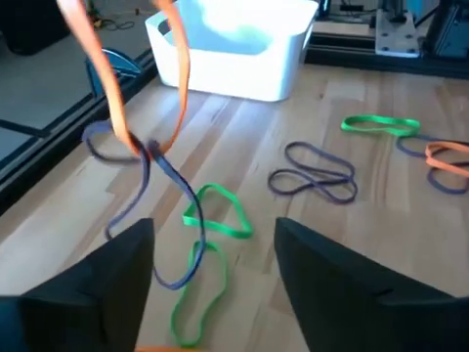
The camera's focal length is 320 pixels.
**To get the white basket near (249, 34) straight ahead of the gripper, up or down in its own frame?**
up

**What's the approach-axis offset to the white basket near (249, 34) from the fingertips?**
about 416 mm

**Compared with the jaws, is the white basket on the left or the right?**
right

